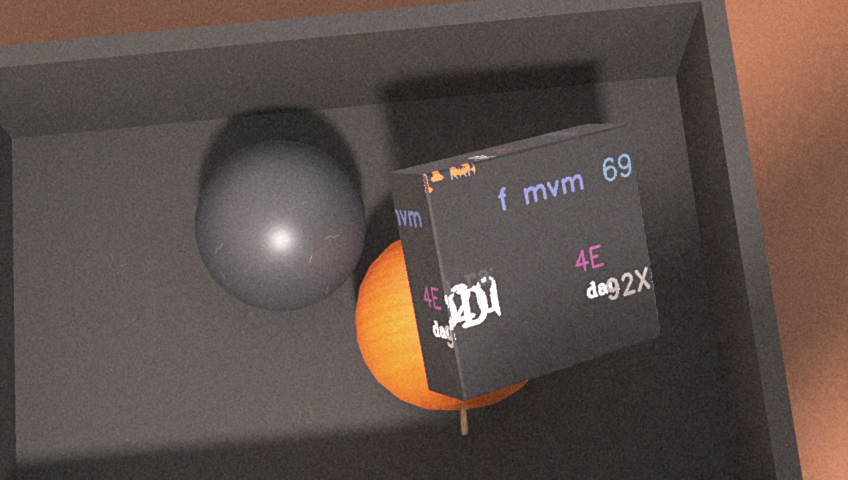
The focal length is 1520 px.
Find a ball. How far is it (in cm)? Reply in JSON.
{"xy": [280, 225], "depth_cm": 56.1}
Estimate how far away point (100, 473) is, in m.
0.601
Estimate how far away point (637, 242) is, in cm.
53.7
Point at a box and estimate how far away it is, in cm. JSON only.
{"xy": [525, 258], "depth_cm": 51.5}
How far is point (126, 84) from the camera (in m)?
0.600
